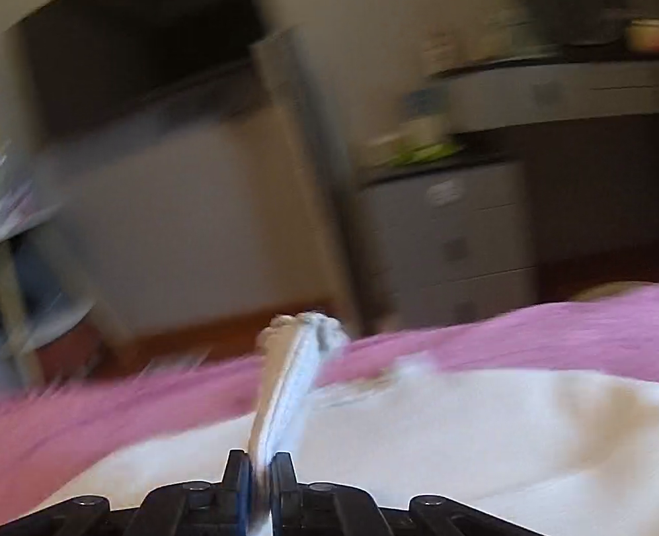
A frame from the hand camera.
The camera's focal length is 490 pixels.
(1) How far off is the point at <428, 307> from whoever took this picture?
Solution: 4.3 ft
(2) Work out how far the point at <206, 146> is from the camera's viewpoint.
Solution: 5.5 ft
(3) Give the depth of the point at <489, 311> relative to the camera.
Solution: 4.2 ft
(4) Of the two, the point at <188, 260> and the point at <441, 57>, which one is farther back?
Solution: the point at <188, 260>
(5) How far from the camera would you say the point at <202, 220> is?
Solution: 5.8 ft
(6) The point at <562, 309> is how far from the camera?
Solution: 1.3 ft
